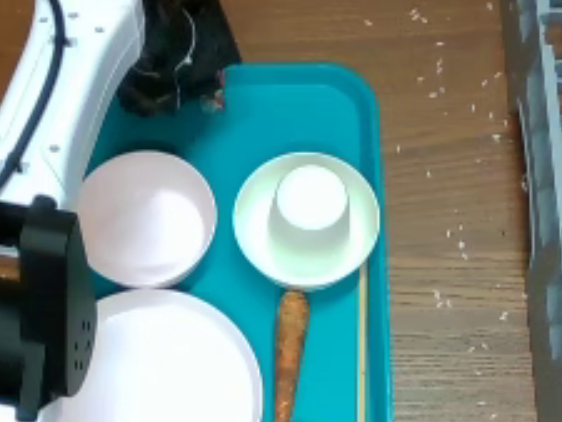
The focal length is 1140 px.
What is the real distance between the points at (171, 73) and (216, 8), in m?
0.065
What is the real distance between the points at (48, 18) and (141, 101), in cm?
21.7
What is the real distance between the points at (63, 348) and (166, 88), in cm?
32.8
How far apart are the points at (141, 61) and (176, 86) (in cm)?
5.2
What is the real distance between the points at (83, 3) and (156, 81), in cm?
21.0
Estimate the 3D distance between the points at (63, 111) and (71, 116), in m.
0.005
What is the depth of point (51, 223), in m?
0.594
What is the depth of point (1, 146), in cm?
62.5
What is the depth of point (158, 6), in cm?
74.3
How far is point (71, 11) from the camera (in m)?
0.681
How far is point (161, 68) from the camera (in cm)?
85.9
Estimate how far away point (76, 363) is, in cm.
64.7
